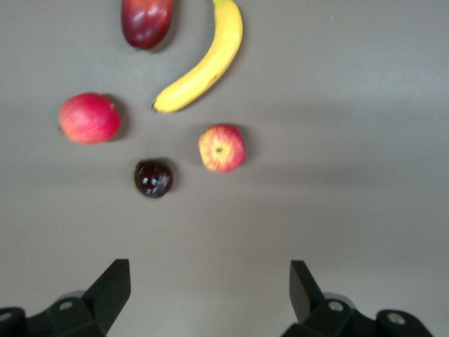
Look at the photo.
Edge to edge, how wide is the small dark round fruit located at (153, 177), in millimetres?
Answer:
57 millimetres
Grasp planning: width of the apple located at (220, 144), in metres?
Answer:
Looks like 0.061 metres.
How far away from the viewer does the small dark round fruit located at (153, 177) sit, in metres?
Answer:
The depth is 0.405 metres.
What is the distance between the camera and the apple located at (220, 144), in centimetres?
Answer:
Estimated at 37.1 centimetres.
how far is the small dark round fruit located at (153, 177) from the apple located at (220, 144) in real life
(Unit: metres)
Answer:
Approximately 0.116 metres.
